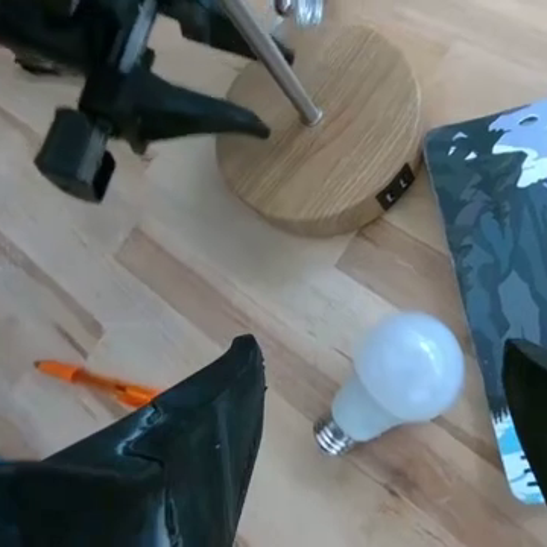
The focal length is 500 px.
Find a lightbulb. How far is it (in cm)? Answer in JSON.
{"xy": [401, 388], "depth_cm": 23.6}
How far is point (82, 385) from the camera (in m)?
0.34
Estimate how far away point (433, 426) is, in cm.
27.5
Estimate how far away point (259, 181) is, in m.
0.30
